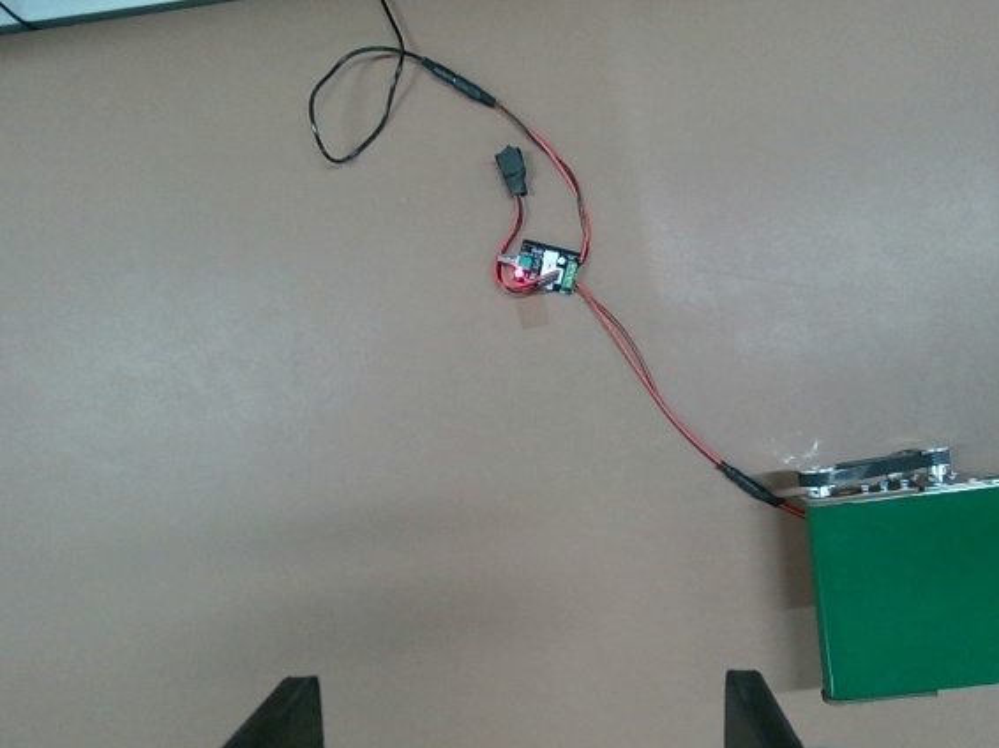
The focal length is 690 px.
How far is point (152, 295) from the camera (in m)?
0.586
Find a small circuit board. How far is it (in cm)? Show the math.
Pixel: (548, 263)
Edges: (515, 258), (576, 275)
Span in the image = sqrt((576 - 515)^2 + (275 - 258)^2) = 63 px
True span ≈ 5.2 cm
Depth = focal length * true span / span in the image = 690 * 5.2 / 63 = 57.0 cm
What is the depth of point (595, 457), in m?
0.578
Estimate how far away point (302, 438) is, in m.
0.589
